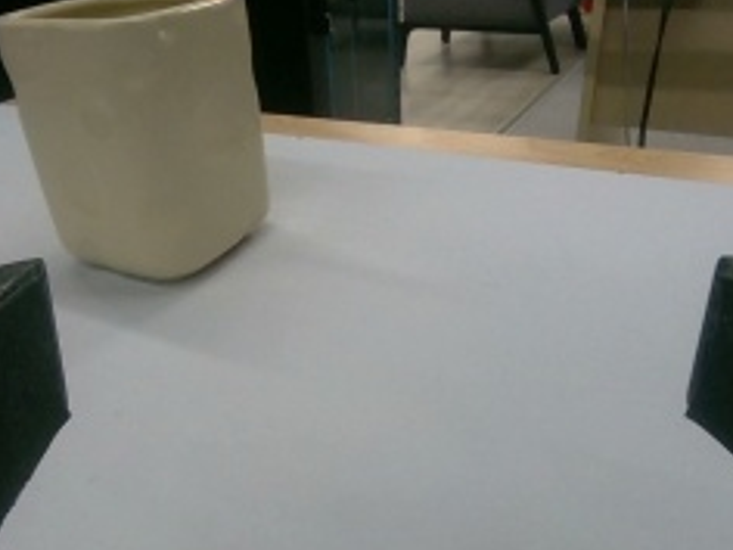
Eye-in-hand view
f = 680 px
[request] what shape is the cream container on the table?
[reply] It's a squarish shape with rounded corners, open at the top and slightly narrower at the base.
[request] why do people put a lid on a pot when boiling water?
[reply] The lid traps heat and steam, so the water boils faster.
[request] From the viewpoint of this shot, is the cup located at (x=138, y=128) under 10 centimeters away?
[reply] No
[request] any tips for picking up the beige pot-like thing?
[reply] Grip the sides gently, keep it upright
[request] Not the pixel distance, the real one: how far is the spot at pixel (x=209, y=411) from the cup located at (x=138, y=128)?
[reply] I'd say 10.9 centimeters.
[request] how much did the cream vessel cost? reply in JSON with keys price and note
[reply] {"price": null, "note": "can't tell the price from a photo"}
